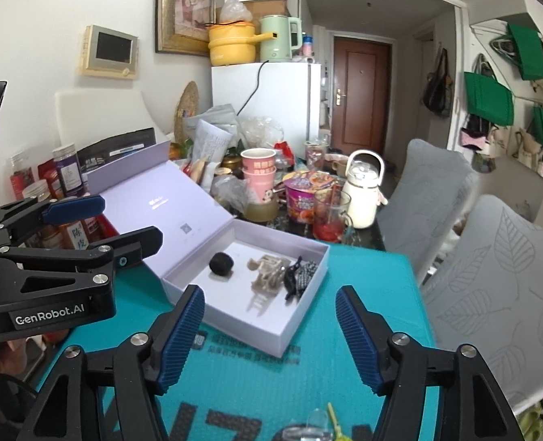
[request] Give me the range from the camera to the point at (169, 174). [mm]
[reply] ~530 millimeters
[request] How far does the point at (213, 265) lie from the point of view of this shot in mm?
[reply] ~455 millimeters
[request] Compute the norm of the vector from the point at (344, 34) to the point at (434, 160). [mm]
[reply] ~3344 millimeters
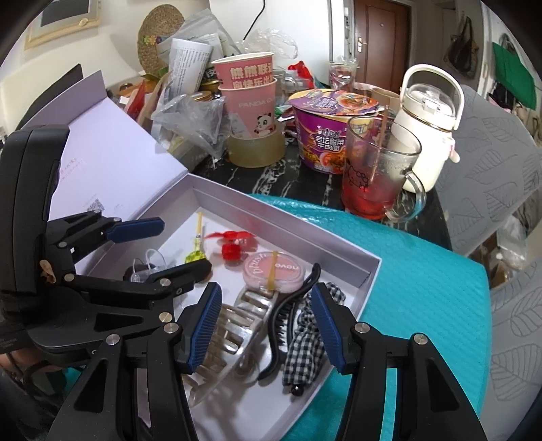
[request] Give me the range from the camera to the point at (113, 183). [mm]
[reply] ~185 millimeters
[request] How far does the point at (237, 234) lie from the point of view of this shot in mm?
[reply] ~207 millimeters
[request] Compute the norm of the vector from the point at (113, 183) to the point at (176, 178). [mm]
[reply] ~76 millimeters
